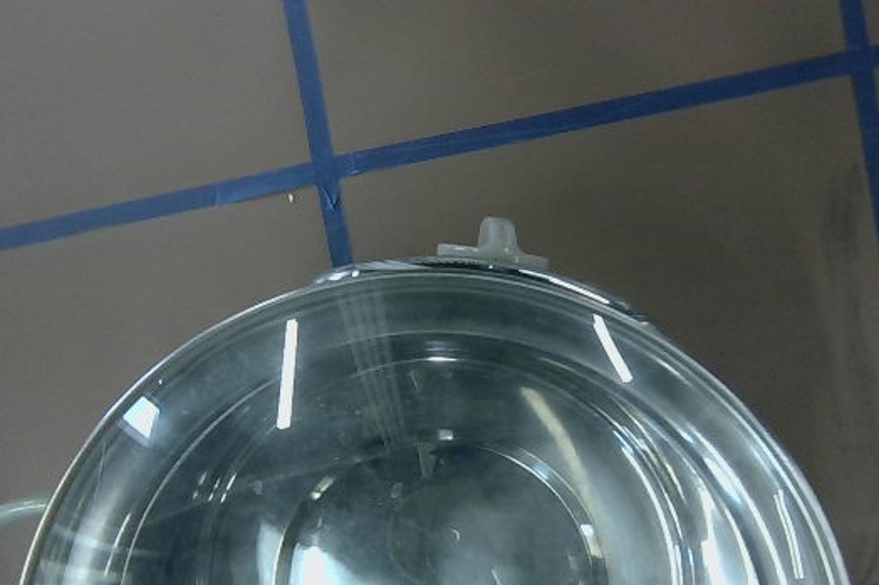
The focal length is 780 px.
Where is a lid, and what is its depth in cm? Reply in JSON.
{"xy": [401, 434], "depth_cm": 29.8}
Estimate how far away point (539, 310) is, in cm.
22.1
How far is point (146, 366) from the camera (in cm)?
35.5
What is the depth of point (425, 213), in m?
0.349
